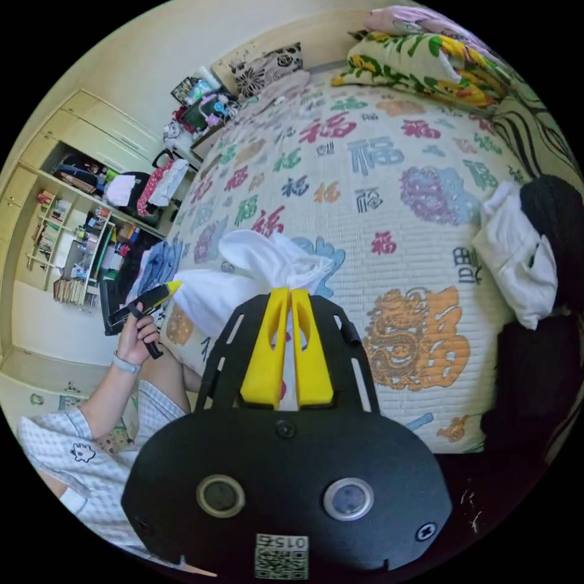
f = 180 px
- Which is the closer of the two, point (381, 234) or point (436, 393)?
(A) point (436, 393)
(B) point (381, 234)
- A
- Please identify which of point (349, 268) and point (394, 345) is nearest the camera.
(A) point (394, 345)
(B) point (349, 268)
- A
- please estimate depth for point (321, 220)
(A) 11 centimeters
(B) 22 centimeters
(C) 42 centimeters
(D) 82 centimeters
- C
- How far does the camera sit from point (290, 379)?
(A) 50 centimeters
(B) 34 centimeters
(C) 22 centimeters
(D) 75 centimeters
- B
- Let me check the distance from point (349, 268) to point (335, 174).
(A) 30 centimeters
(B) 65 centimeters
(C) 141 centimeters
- A
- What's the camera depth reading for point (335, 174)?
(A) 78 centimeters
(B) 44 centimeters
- B
